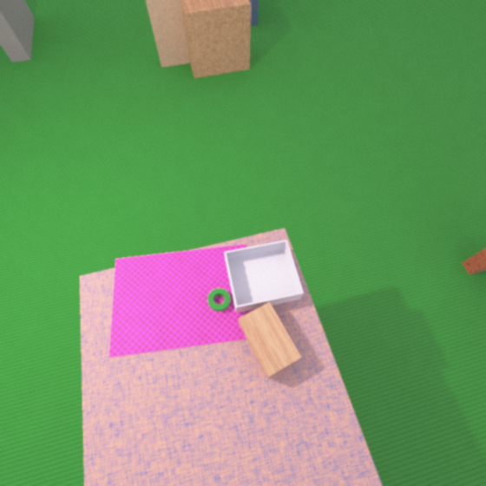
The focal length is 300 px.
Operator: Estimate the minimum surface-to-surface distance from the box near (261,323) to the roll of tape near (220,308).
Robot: about 5.4 centimeters
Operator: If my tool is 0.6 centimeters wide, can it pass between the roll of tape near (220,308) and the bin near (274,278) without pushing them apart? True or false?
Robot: true
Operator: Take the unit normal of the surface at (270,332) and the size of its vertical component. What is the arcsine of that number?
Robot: about 90 deg
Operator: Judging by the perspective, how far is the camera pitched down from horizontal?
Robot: about 63 deg
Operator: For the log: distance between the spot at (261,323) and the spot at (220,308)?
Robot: about 12.7 centimeters
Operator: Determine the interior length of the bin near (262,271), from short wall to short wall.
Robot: about 17.9 centimeters
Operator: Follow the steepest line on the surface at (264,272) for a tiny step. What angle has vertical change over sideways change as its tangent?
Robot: about 0 deg
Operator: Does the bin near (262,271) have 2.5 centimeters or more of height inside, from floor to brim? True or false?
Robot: true
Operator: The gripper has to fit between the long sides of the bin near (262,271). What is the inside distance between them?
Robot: about 15.9 centimeters
